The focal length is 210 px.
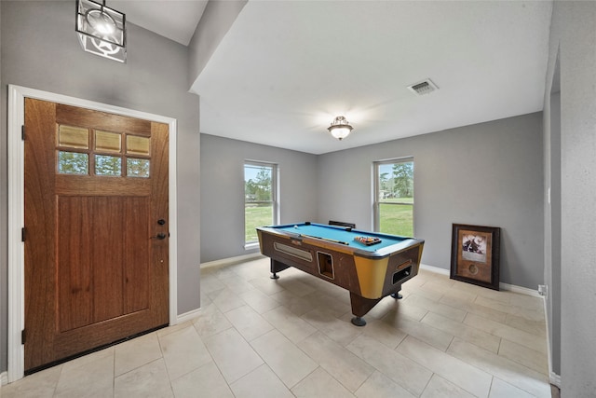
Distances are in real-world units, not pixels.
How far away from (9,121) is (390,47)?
2831 millimetres

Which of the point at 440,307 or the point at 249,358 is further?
the point at 440,307

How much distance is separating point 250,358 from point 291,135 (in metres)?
3.39

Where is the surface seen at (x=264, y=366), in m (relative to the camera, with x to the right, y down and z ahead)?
(-0.27, 1.32, 1.68)

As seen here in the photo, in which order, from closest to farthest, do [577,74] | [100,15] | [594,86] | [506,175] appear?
[594,86]
[577,74]
[100,15]
[506,175]

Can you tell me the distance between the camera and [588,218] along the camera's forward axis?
667 mm

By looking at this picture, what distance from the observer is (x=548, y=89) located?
5.42ft

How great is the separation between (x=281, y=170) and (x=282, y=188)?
1.45ft

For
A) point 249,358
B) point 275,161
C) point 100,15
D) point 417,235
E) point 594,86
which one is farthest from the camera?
point 275,161

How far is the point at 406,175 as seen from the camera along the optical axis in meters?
4.18

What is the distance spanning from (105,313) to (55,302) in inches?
14.2

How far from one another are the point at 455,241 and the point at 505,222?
67cm

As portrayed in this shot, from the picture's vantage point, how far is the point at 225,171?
4.24 m

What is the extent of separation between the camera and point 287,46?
1.62 meters

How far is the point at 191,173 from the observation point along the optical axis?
235 cm

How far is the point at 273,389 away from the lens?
148 cm

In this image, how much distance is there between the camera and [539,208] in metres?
2.83

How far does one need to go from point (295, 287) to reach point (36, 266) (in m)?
2.58

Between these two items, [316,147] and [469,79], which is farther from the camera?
[316,147]

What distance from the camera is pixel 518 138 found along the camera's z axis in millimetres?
2965

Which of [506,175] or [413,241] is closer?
[413,241]

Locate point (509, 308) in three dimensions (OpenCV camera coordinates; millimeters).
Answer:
(2503, 1287, 2520)

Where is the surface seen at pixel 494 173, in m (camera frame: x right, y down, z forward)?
(2.90, -0.37, 3.16)
